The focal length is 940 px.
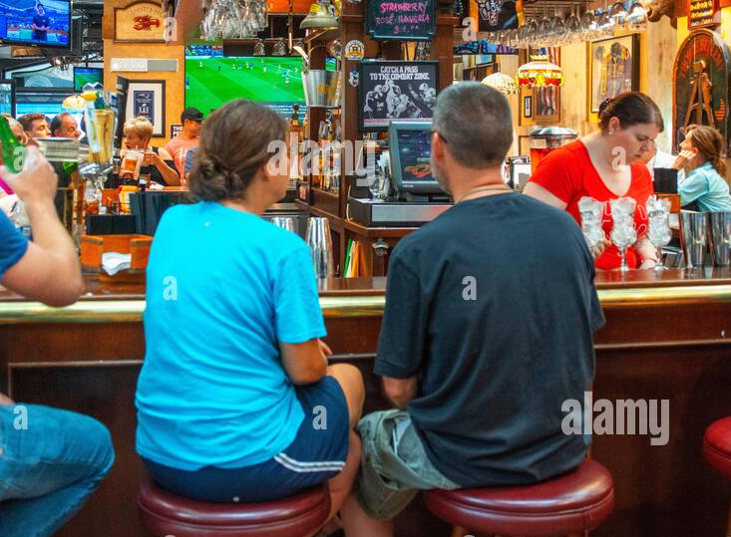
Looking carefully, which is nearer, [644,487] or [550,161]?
[644,487]

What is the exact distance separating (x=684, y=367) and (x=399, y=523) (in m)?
1.01

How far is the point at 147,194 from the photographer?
9.55 ft

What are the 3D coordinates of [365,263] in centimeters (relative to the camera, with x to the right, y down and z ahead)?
(0, -3, 485)

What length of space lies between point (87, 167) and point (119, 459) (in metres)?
1.23

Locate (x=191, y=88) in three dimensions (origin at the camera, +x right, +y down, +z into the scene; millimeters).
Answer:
(-2524, -2623, 13493)

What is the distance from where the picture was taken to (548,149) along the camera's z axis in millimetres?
8660

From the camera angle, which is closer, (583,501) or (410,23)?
(583,501)

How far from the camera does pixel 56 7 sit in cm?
1261

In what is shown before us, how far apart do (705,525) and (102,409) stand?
192cm

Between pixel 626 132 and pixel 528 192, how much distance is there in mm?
476

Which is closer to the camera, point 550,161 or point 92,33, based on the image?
point 550,161

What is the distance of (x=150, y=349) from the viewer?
6.94 feet

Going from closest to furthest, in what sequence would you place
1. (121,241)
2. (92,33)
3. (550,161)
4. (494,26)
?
1. (121,241)
2. (550,161)
3. (494,26)
4. (92,33)

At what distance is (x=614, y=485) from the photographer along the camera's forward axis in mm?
3043

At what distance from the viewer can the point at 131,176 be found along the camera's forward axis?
6.92 meters

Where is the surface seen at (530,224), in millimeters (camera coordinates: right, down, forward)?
(363, -98, 2106)

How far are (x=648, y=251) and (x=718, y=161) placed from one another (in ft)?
8.83

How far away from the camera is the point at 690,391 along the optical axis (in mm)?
3049

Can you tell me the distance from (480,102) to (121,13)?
39.7ft

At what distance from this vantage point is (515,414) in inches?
82.6

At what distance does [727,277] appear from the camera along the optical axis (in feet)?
9.99

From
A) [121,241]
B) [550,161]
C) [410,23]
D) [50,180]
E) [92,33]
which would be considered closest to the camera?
[50,180]
